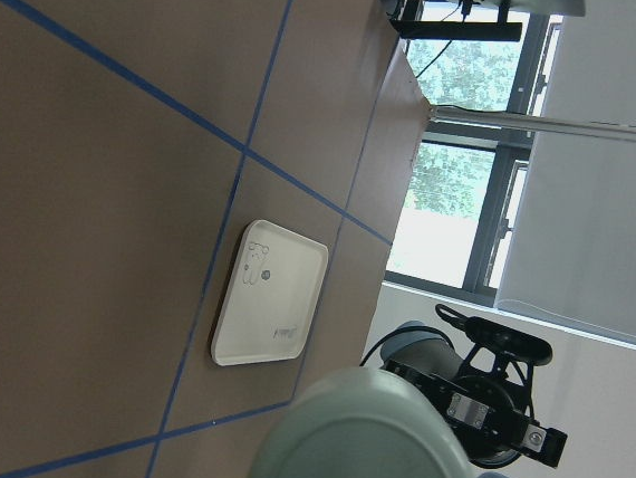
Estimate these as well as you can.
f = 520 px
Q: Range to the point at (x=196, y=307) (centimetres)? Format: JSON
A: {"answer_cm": 68.6}
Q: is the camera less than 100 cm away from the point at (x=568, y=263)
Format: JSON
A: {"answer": false}
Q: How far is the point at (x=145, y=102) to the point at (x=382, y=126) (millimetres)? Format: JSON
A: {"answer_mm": 694}
